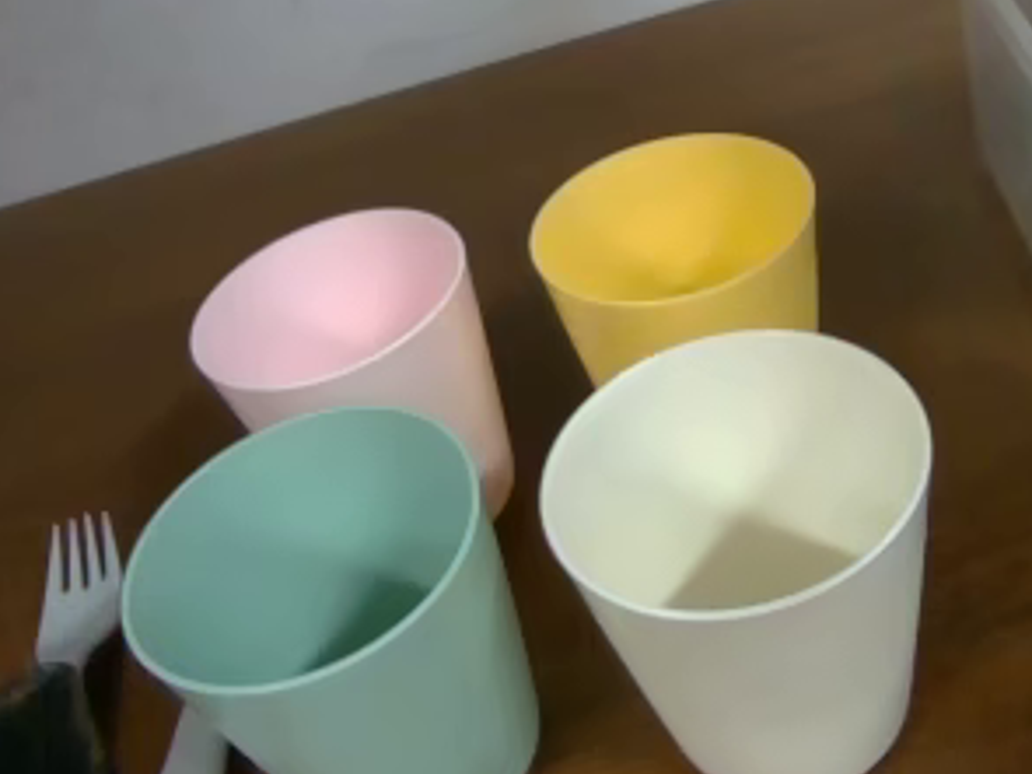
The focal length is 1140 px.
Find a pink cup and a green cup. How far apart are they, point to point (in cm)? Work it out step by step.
Pink cup: pixel (341, 327), depth ≈ 34.1 cm
Green cup: pixel (323, 625), depth ≈ 29.0 cm
Offset across the image ≈ 7.6 cm
Depth offset = 34.1 − 29.0 = 5.1 cm
Straight-line distance = √(offset across the image² + depth offset²) = √(7.6² + 5.1²) = 9.2 cm
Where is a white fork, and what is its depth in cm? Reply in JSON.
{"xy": [82, 544], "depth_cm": 37.5}
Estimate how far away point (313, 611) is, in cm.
28.5
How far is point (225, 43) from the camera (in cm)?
57.8
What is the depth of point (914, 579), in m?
0.221
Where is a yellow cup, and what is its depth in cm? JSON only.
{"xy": [673, 232], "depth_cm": 33.6}
